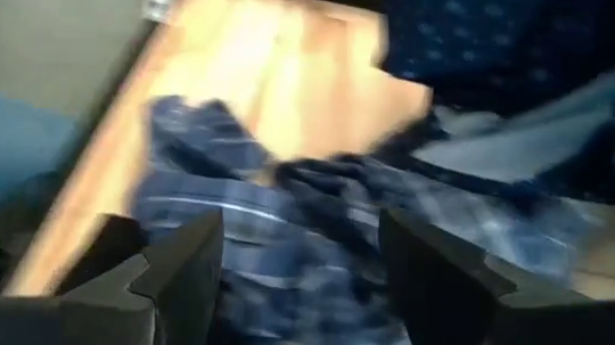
Is the plaid cloth located at (304, 305) less than 6cm from where the fingers end?
no
